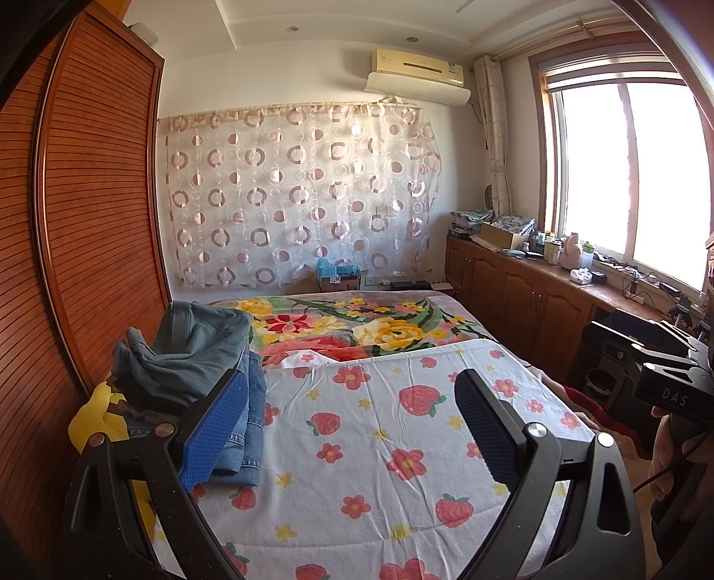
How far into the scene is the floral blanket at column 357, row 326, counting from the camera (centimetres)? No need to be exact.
127 cm

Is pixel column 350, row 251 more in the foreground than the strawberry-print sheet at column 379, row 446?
no

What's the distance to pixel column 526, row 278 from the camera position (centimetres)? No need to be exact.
146 cm

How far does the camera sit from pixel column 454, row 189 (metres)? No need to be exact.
2.14 m

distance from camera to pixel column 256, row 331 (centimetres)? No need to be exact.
120 cm

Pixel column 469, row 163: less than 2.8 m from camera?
yes

